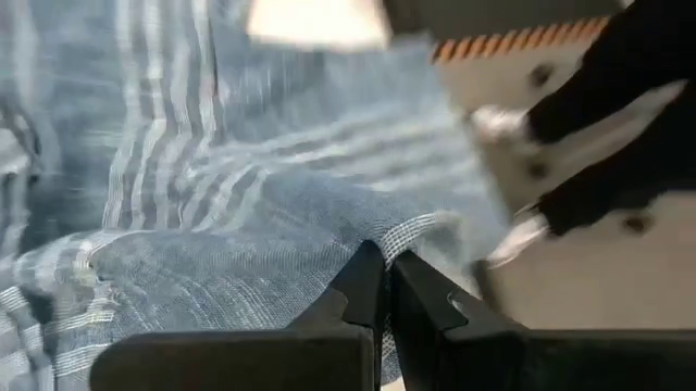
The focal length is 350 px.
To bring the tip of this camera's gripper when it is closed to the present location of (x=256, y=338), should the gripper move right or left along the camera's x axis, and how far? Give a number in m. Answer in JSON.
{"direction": "left", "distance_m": 0.020}

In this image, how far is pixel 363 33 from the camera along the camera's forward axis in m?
0.249

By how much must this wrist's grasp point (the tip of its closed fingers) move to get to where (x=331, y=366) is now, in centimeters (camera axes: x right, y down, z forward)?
(-1.2, -0.2, -7.3)

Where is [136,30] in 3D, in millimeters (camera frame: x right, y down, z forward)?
(-137, -107, 222)

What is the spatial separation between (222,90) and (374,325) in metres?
0.204

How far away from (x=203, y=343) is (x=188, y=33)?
0.244m

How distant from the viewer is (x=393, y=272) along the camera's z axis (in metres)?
0.089

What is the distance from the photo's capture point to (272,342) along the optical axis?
0.116ft

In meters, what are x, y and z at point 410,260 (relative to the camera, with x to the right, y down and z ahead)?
(0.015, 0.016, 0.090)

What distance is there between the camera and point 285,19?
0.797ft

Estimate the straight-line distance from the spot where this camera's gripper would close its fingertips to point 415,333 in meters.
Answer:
0.038

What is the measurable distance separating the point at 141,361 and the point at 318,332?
0.061 ft

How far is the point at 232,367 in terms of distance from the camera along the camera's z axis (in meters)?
0.036

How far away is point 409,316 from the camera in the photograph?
77 mm

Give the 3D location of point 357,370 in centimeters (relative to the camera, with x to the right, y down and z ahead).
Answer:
(0.1, 1.8, 3.6)

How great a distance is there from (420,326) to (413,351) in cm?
1.0

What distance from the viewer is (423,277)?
8.0 centimetres

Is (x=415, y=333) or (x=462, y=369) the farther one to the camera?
(x=415, y=333)

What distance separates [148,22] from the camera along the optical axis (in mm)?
223

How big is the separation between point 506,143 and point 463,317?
120.2cm

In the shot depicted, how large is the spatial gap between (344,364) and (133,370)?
0.022m

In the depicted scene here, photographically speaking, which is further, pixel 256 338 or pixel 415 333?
pixel 415 333

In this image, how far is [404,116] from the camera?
0.779 feet

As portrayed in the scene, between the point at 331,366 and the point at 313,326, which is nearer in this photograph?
the point at 331,366
